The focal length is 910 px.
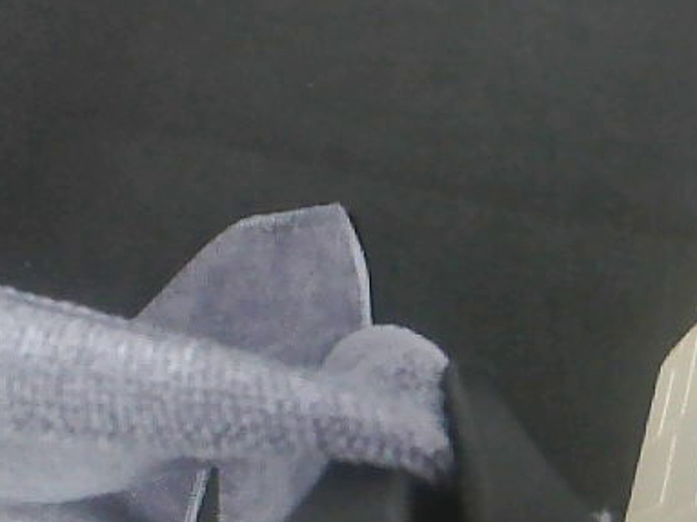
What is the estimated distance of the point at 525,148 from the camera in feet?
1.85

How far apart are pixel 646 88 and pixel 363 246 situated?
22.6 centimetres

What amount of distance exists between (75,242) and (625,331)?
313mm

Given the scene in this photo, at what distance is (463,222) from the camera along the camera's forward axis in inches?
21.27

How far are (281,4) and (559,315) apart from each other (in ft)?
0.89

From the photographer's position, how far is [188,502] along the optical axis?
45.4cm

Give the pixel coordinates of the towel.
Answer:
(86, 395)

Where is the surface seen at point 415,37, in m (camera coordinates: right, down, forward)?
(0.044, -0.148, 0.592)

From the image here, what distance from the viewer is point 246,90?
22.36 inches

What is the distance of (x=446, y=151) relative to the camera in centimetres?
55.9

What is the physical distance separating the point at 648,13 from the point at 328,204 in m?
0.27

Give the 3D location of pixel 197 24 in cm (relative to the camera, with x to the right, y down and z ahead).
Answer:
(-9.6, -15.1, 58.4)

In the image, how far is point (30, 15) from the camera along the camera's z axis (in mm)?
578

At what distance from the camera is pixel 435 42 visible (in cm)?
59.1

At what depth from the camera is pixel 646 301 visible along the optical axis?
527 millimetres
